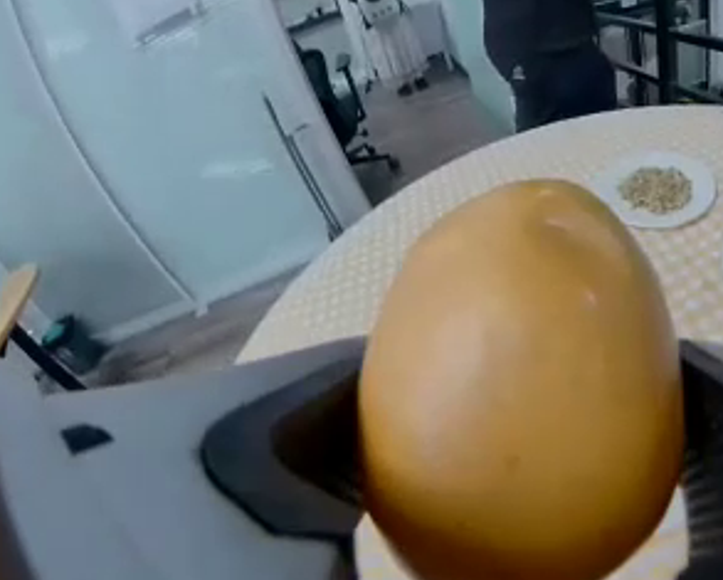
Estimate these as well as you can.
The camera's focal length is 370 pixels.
Input: Compute the depth of the point at column 428, row 161 in camera coordinates. (in m)
Output: 2.26 m
Input: Say which is nearer to the lens: the point at column 714, row 188 or the point at column 289, row 139.
Output: the point at column 714, row 188
Input: 0.6 m — is the point at column 208, row 25 closer than that to the camera? Write 1 for yes and 0 for no.
Output: 0
Input: Given 0.25 m, is the point at column 637, row 124 nearer the camera than that? Write 1 for yes and 0 for no.
Output: 0
